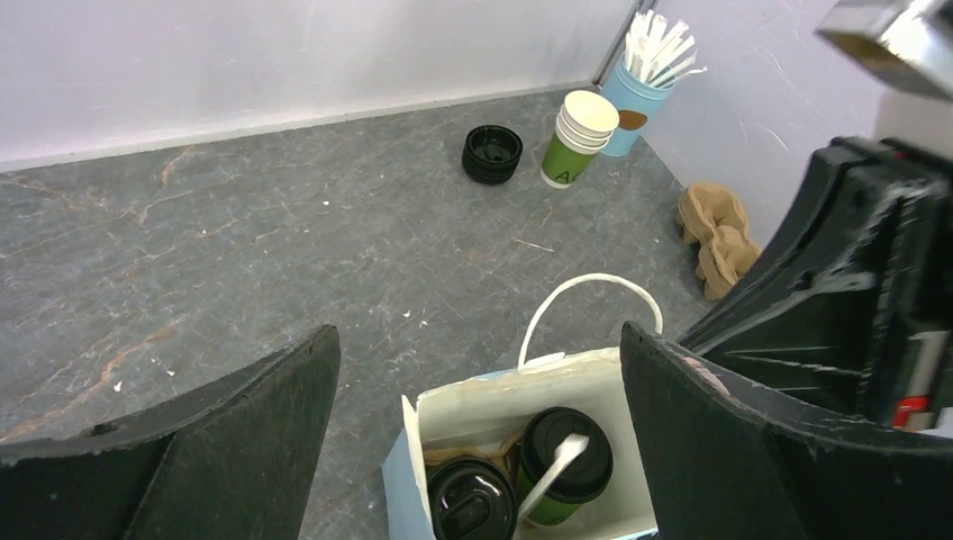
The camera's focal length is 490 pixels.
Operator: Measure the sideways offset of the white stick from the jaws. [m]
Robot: Estimate: 0.066 m to the right.
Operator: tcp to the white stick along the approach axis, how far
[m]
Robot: I'd say 0.054 m.
